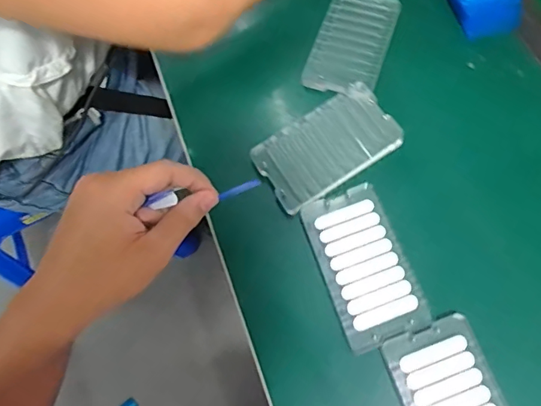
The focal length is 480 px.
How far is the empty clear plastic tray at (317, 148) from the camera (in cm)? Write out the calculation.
Endpoints: (273, 192), (390, 116)
Physical span ≈ 12.3 cm
Span in pixels = √((390 - 273)² + (192 - 116)²) = 140 px
Depth = focal length × physical span / span in pixels = 480 × 12.3 / 140 = 42.2 cm
